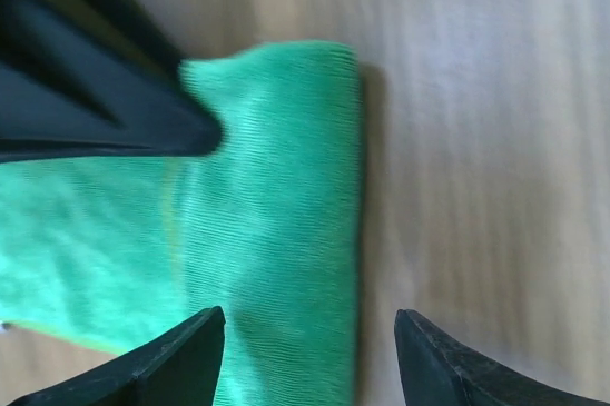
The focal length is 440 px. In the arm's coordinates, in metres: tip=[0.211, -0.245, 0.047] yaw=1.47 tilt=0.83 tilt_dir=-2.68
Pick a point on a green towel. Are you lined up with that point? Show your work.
Green towel: at (98, 251)
Going straight down, the gripper lands at: (323, 308)
Error right in the image ≈ -0.144 m
Error up in the image ≈ 0.009 m
Image right, in the arm's axes = (cos(yaw), sin(yaw)) = (cos(1.47), sin(1.47)) = (0.101, 0.995)
Image up, in the arm's axes = (-sin(yaw), cos(yaw)) = (-0.995, 0.101)
Move = error right · image right + error up · image up = -0.144 · (0.101, 0.995) + 0.009 · (-0.995, 0.101) = (-0.023, -0.142) m
Target = tip + move = (0.211, -0.245) + (-0.023, -0.142) = (0.188, -0.387) m
Length of the move = √((-0.023)² + (-0.142)²) = 0.144 m
Lined up (within 0.02 m)? 0.144 ≥ 0.02, so no
